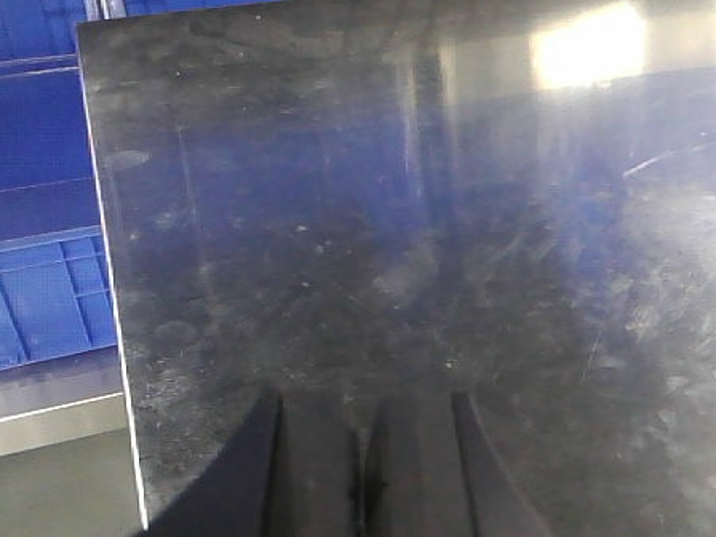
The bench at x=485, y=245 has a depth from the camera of 384 mm.
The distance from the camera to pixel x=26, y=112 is 1056 mm.
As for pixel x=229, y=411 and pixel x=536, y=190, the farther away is pixel x=536, y=190.
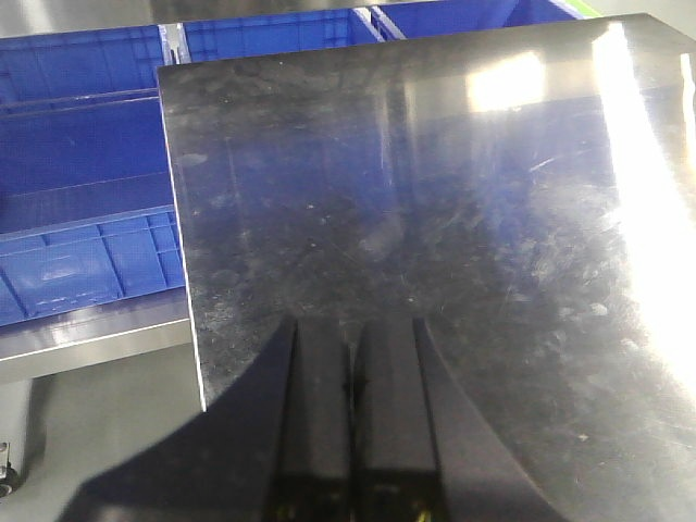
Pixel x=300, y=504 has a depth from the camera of 73 mm.
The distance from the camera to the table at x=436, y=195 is 402 mm.
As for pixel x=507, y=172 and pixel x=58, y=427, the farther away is pixel x=58, y=427.
